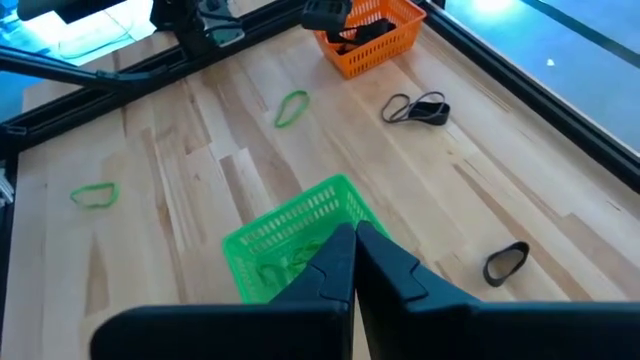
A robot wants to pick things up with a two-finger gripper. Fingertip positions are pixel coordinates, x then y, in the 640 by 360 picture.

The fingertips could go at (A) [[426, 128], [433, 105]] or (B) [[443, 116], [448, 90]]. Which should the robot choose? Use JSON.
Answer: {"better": "A", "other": "finger_hits_object"}

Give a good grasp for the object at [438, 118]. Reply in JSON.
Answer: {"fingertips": [[396, 112], [460, 116]]}

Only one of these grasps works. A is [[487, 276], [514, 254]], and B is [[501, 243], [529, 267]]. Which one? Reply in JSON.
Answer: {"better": "B", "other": "too_narrow"}

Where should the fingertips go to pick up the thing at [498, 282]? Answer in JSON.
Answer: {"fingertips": [[485, 245], [523, 281]]}

